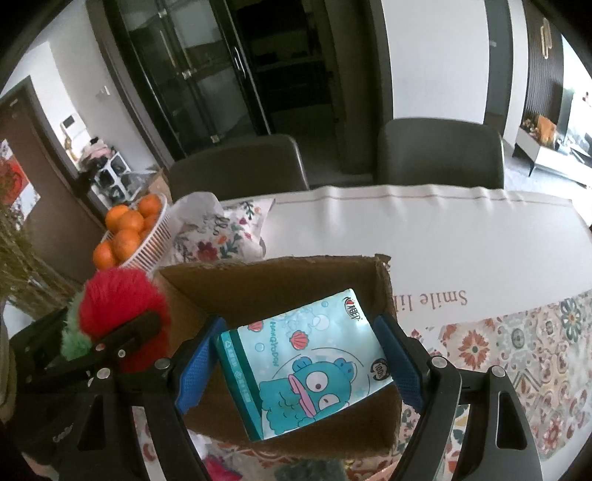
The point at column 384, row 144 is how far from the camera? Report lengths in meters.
Roughly 0.428 meters from the viewpoint.
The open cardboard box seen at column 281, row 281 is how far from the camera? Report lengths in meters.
Roughly 0.211 meters from the viewpoint.
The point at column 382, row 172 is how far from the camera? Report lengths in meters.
Roughly 0.460 meters from the viewpoint.
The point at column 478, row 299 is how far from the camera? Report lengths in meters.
Roughly 0.263 meters from the viewpoint.
